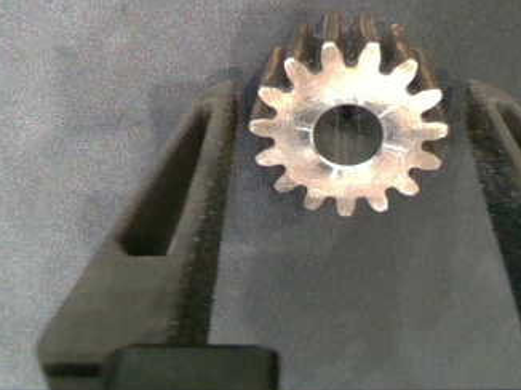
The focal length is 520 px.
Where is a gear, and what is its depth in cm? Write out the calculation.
Pixel: (349, 117)
Edge pixels: (257, 93), (440, 138)
Apparent size = sqrt((440 - 257)^2 + (138 - 93)^2) = 188 px
Actual size ≈ 4.0 cm
Depth = focal length * actual size / apparent size = 520 * 4.0 / 188 = 11.1 cm
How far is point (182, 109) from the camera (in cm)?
13.7
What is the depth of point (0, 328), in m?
0.182
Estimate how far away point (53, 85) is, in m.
0.136
